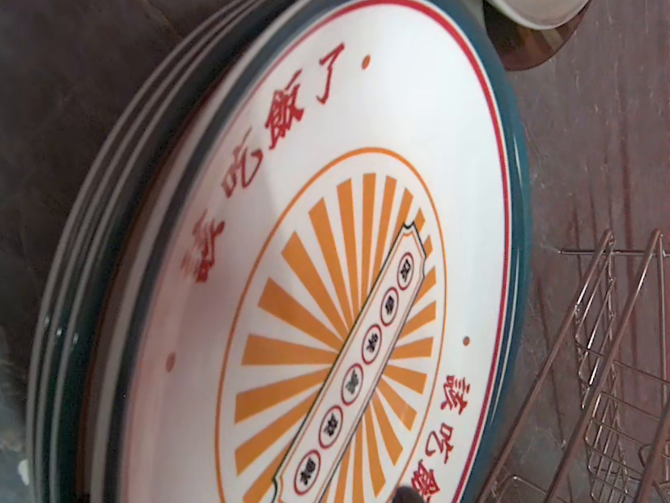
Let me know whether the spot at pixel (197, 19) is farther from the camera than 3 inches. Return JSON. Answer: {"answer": true}
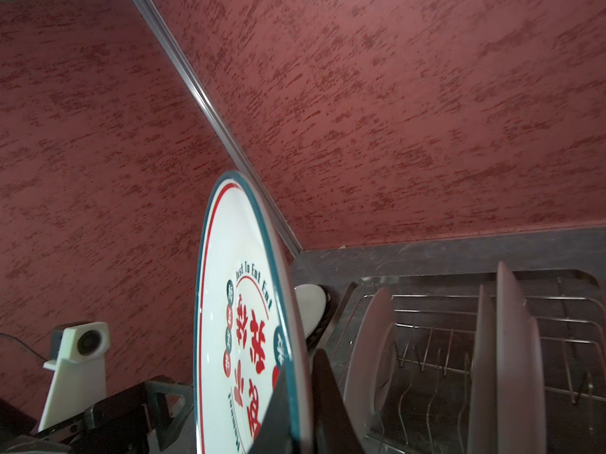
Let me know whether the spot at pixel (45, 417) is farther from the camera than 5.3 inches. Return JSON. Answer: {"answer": true}
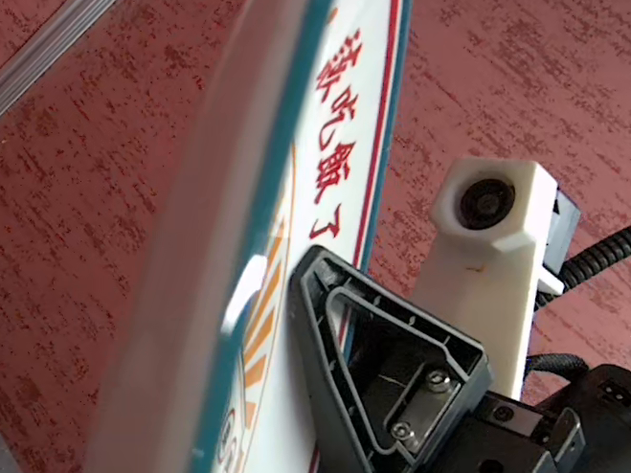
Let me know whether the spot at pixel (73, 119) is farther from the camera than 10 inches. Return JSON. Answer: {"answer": true}
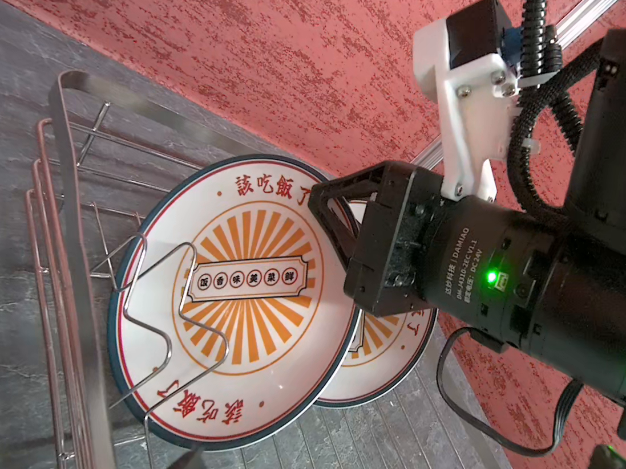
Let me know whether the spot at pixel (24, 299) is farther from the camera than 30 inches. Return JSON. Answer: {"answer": false}
